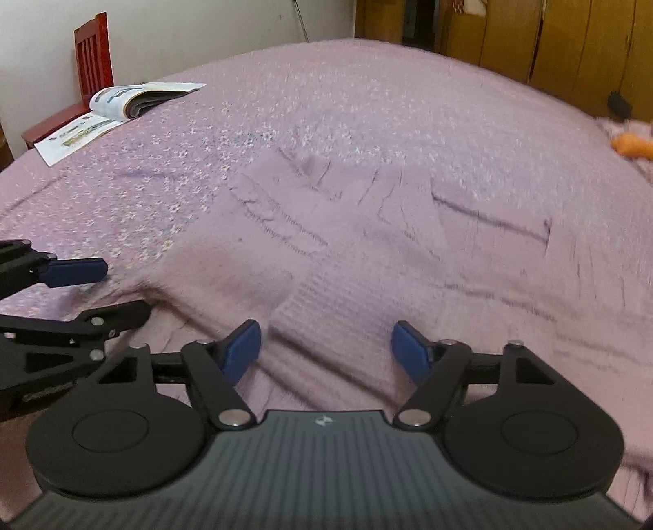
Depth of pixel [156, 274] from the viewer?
18.0 cm
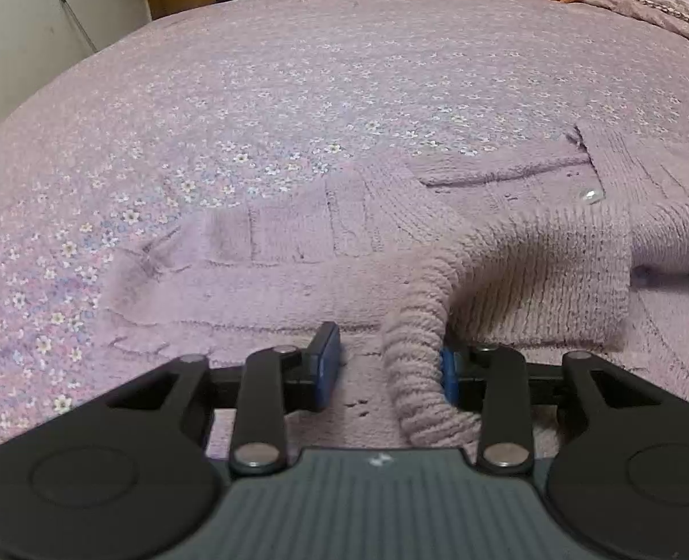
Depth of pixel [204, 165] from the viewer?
30.4 cm
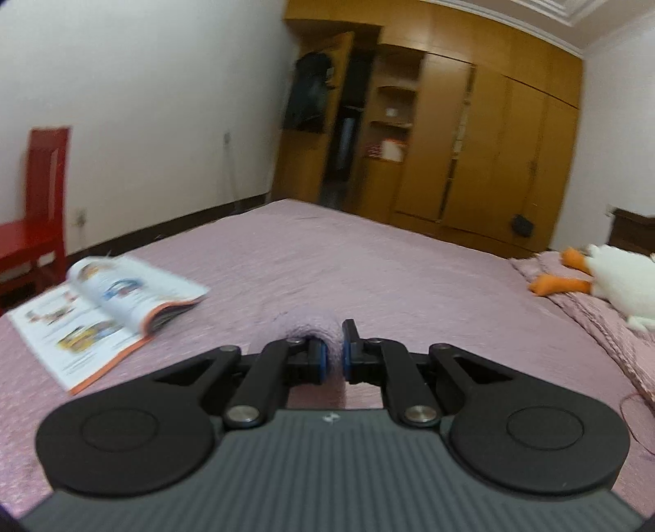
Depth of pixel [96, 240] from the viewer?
140.2 cm
